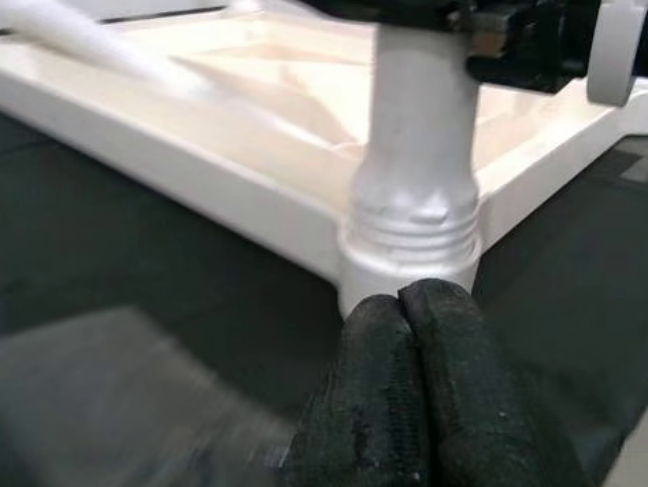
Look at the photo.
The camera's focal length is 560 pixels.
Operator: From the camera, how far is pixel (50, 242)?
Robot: ~26.4 centimeters
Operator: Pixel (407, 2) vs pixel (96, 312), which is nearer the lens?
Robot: pixel (407, 2)
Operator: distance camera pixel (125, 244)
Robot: ~26.2 centimeters
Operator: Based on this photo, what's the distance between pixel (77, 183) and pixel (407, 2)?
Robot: ~23.8 centimeters
